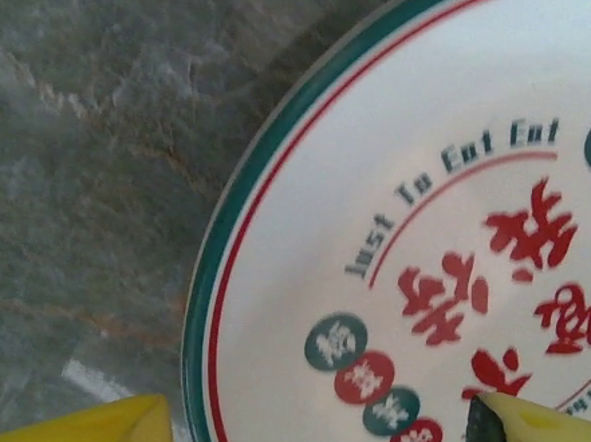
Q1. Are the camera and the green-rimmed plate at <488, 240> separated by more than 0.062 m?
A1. Yes.

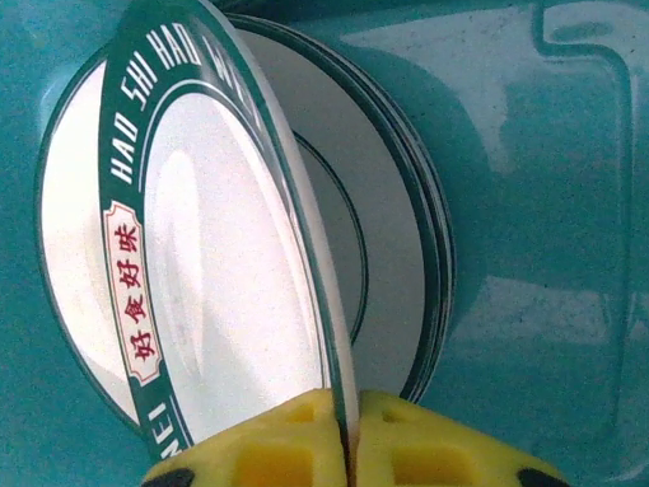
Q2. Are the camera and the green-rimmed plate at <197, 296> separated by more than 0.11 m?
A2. Yes.

